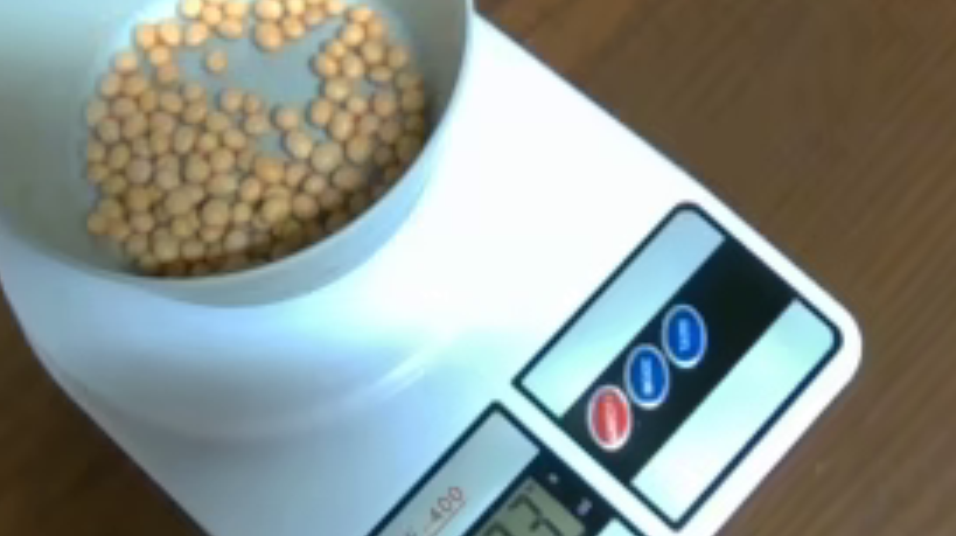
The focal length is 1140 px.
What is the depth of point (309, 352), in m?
0.283
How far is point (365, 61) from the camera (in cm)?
29.1
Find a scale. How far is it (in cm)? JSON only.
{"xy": [467, 436], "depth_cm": 28.7}
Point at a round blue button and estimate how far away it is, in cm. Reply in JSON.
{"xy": [646, 366], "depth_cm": 29.0}
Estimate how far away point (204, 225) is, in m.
0.279
